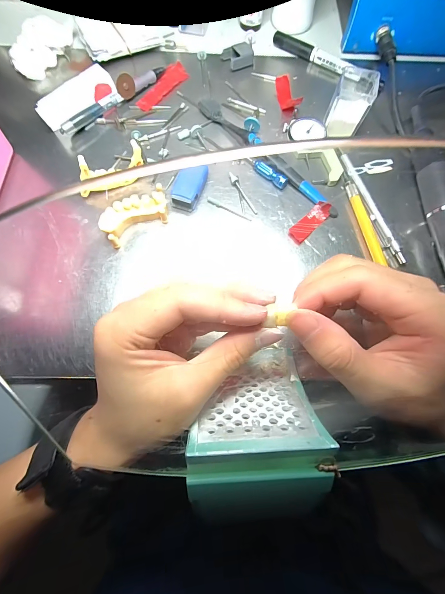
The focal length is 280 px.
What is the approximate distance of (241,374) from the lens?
0.20 m

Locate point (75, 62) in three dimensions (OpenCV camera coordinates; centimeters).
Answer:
(-17.9, -28.5, 33.6)

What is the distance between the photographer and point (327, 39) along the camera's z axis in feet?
1.12

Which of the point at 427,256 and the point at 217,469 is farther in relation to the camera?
the point at 427,256

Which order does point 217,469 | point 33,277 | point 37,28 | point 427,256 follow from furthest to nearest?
point 37,28 → point 427,256 → point 33,277 → point 217,469

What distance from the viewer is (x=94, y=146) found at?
296 mm

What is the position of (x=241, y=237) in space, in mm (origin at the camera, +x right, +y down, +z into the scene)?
(17, -54, 251)

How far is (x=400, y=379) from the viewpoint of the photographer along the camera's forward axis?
139mm

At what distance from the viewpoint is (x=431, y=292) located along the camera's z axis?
0.446 feet

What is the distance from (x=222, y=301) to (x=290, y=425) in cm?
8.0

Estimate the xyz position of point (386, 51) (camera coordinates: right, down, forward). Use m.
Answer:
(0.178, -0.265, 0.299)

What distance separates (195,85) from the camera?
308mm

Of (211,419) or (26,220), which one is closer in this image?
(211,419)

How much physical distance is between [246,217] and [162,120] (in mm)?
146

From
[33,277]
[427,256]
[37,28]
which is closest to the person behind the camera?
[33,277]

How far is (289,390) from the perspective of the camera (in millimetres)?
185

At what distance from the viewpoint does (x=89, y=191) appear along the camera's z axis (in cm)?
25.5

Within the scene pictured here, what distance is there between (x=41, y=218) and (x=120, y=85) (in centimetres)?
16.0

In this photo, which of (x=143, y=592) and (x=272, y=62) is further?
(x=272, y=62)

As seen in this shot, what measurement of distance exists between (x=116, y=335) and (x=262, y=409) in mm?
96

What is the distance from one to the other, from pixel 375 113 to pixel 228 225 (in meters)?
0.24

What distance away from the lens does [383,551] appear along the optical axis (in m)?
0.28

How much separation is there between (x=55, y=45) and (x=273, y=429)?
1.465 feet
